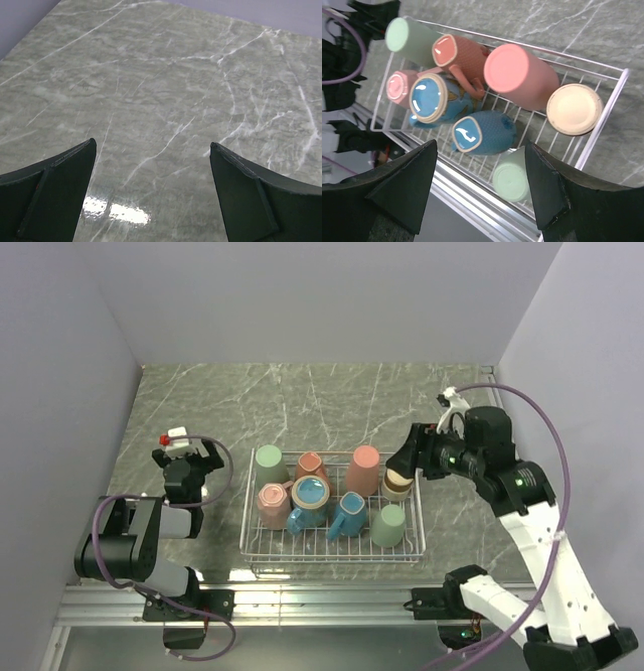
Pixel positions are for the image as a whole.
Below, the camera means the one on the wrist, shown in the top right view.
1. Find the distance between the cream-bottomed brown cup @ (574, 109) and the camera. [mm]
approx. 242 millimeters
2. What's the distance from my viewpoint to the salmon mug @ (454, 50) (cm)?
approx. 31 centimeters
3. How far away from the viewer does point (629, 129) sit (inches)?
approx. 13 inches
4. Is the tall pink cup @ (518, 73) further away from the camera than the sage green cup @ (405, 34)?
no
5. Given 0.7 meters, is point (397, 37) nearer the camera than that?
yes
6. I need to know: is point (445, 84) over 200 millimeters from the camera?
yes
